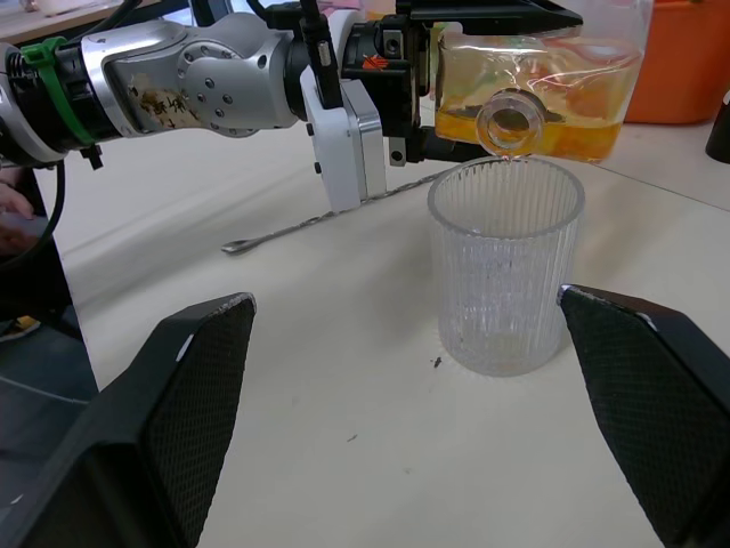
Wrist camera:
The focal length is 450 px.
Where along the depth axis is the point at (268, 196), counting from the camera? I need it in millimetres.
Roughly 409 mm.
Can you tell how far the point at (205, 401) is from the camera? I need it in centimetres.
It's 7.4 cm away.
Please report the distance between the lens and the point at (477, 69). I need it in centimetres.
That's 20.4 cm.
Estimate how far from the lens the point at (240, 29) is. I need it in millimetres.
Somewhere near 236 mm.
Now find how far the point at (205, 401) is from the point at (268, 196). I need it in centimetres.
Just about 35.1 cm.
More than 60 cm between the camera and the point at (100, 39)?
no
